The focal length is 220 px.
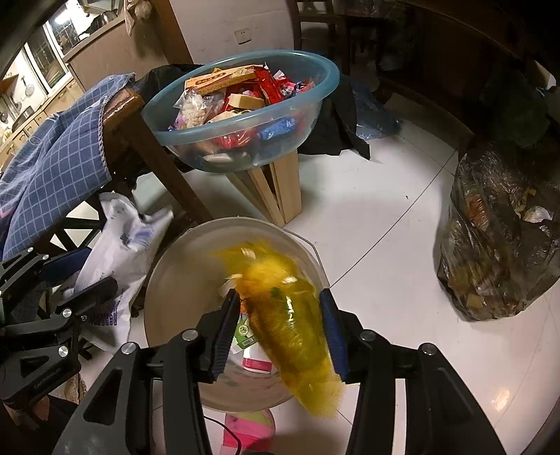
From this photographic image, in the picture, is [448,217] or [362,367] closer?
[362,367]

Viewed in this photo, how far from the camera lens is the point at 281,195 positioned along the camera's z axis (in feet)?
1.543

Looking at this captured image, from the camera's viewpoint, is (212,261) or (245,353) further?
(245,353)

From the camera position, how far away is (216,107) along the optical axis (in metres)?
0.318

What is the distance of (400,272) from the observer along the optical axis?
0.475 m

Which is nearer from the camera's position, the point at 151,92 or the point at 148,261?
the point at 148,261

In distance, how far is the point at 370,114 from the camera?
2.154ft

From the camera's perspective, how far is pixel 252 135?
0.263m

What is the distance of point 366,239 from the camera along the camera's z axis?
1.735ft

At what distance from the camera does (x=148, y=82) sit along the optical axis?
58.2cm

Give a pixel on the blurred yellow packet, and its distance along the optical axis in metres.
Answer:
[290,325], 0.103 metres

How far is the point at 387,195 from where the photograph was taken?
57.6cm

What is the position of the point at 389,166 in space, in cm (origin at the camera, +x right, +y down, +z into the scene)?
(36.3, -24.1, 62.3)

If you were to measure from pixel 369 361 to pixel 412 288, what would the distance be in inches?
19.55

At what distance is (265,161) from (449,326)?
57.0 centimetres

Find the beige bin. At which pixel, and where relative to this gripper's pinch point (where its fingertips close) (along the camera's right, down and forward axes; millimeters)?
(164, 280), offset (-175, 25, 160)

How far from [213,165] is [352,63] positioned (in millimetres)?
1301

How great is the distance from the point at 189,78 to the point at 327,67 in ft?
0.985

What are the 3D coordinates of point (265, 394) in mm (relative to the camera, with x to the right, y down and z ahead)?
(-19, 207, 234)
